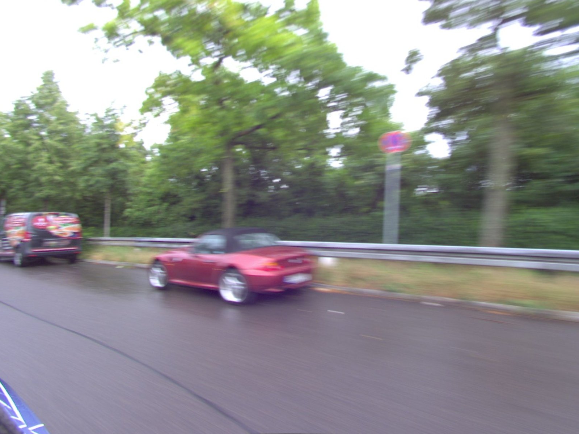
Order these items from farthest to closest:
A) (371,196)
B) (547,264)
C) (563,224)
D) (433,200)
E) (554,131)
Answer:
(371,196)
(433,200)
(563,224)
(554,131)
(547,264)

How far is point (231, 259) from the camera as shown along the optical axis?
6187 millimetres

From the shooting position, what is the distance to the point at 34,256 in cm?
1239

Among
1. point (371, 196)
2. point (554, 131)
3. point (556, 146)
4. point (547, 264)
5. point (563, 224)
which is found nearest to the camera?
point (547, 264)

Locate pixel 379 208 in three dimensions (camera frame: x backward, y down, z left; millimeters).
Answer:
(-12812, -312, -3215)

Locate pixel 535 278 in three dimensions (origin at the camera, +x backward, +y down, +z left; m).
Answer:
(-5.31, 0.89, -3.65)

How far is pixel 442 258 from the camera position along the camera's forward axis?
641cm

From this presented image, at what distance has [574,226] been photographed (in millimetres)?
8244

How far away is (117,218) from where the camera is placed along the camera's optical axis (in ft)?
77.0

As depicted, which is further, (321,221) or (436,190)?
(321,221)

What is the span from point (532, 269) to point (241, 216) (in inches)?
551

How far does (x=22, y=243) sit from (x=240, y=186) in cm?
821

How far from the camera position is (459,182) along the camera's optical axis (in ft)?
32.8

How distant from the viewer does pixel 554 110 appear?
19.1 ft

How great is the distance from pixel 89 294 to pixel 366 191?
11.6m

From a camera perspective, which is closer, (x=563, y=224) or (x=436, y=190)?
(x=563, y=224)

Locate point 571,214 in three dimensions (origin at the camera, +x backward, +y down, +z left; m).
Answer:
(-8.38, -0.06, -6.62)

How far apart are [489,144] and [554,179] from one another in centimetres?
179

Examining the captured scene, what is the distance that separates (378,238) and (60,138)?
52.1 feet

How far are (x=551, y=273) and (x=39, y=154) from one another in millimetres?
19972

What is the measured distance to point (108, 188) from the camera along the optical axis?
1440 centimetres

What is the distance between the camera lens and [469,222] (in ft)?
31.6

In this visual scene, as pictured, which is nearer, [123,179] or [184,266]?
[184,266]
